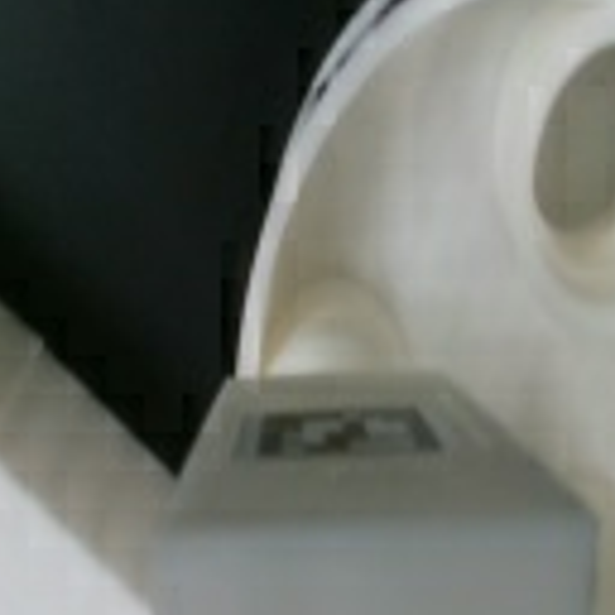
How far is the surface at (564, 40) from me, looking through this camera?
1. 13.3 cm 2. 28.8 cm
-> 1.
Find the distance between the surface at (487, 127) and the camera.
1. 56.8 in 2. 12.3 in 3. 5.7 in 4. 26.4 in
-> 3.
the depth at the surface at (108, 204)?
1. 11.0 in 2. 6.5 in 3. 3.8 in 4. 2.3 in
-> 2.
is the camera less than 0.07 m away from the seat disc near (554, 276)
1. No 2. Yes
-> 1.
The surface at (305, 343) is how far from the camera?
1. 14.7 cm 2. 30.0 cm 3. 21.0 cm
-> 1.
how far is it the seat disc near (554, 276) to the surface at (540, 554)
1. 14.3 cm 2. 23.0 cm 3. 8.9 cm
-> 3.
